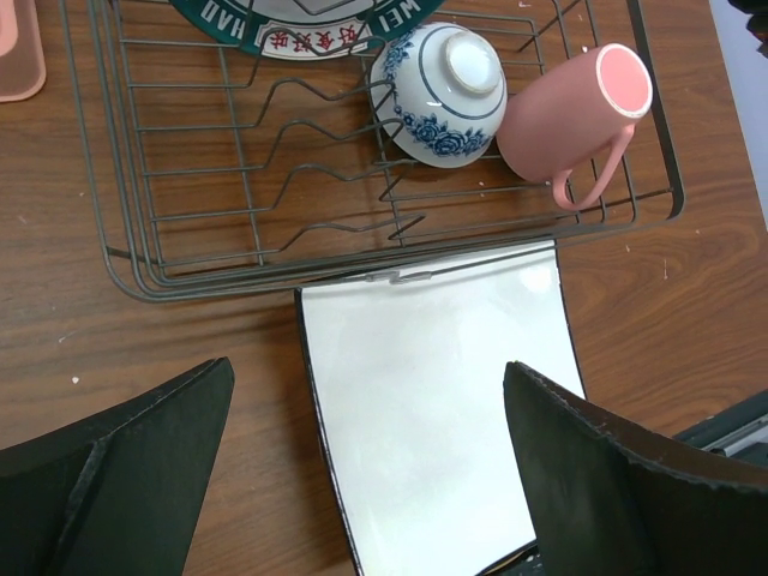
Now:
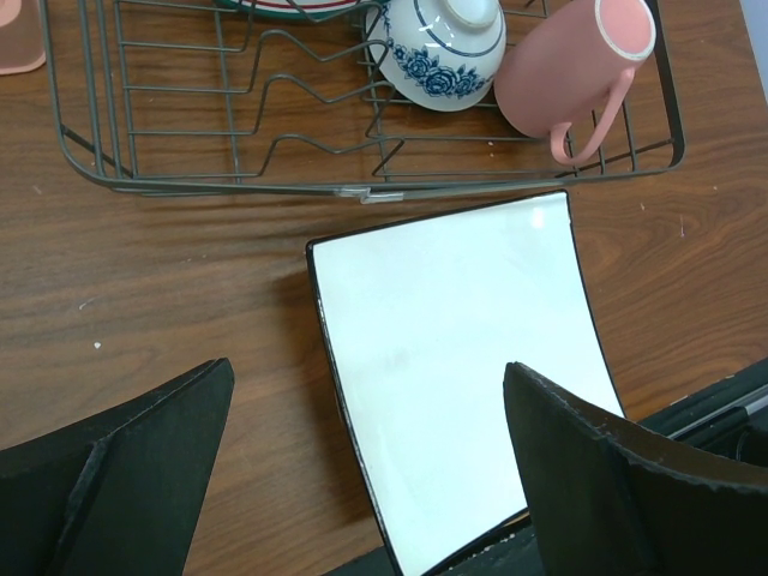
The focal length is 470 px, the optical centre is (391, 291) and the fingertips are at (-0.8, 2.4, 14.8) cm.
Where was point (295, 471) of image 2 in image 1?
[274, 511]
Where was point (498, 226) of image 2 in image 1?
[488, 276]
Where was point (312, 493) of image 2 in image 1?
[290, 536]
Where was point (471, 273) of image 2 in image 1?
[460, 321]
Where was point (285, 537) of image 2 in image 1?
out of view
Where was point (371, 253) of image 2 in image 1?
[363, 303]
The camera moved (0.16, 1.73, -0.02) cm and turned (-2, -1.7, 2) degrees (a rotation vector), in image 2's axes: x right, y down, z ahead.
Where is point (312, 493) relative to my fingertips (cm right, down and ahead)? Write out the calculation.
In image 1: (290, 536)
Lens distortion: small
Corrected for the turn = (290, 536) rotated by (2, 1.7, -2) degrees = (314, 517)
Shift in y = 517 - 493 = 24 px
Pixels from centre = 517 - 291 = 226 px
Depth = (focal length * move down - pixels from centre * move ahead) / shift = (470 * 1.73 - 226 * (-0.02)) / 24 = (813.1 - (-4.52)) / 24 = 817.62 / 24 = 34.1 cm
Right of the camera ≈ -5.8 cm
Down from the camera ≈ 14.8 cm
Offset = (right, down, depth) - fingertips = (-5.8, 14.8, 34.1) - (-0.8, 2.4, 14.8) = (-5.0, 12.4, 19.3) cm
Would the fingertips close on that exact spot? no
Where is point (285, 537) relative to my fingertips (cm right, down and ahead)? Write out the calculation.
In image 1: out of view, so can't triangulate
Estimated depth ≈ 32.2 cm
Right of the camera ≈ -7.4 cm
Down from the camera ≈ 17.0 cm
Offset = (right, down, depth) - fingertips = (-7.4, 17.0, 32.2) - (-0.8, 2.4, 14.8) = (-6.6, 14.6, 17.4) cm
Would the fingertips close on that exact spot? no
